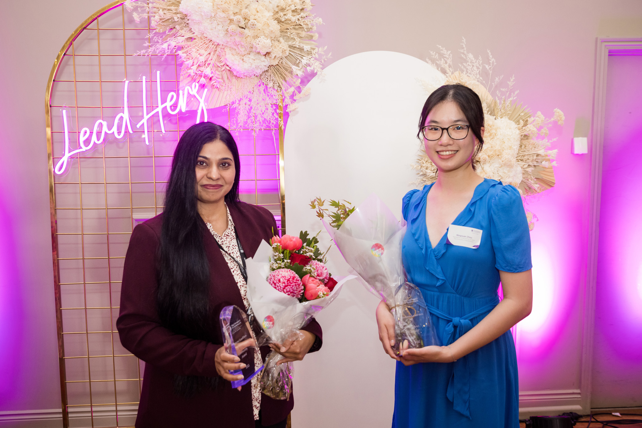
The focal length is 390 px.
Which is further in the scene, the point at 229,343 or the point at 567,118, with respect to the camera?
the point at 567,118

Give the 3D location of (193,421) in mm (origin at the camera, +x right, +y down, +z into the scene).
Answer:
(-472, 771, 1440)

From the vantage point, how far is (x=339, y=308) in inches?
95.5

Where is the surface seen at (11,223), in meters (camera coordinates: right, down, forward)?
(-2.06, 0.07, 2.58)

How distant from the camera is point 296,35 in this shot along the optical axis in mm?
2156

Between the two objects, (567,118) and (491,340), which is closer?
(491,340)

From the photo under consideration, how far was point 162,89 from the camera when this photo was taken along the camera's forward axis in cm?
255

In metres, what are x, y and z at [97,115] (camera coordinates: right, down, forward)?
(-1.47, -0.65, 2.56)

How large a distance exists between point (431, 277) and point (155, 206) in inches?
72.7

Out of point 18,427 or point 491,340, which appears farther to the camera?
point 18,427

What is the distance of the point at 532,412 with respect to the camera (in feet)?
9.43

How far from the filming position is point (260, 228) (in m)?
1.68

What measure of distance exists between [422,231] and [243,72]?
1358 millimetres

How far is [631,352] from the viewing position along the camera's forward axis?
2994mm

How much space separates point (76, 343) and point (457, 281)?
2.56 metres

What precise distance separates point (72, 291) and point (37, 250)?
36 cm

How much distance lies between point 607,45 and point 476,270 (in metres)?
2.41

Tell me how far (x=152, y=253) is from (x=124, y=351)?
164 cm

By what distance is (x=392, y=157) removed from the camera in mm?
2396

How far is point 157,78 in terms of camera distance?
2.24m

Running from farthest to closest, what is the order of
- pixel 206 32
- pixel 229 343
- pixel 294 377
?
pixel 294 377
pixel 206 32
pixel 229 343

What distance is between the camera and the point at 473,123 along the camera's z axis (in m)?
1.40

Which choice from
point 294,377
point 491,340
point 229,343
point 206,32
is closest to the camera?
point 229,343
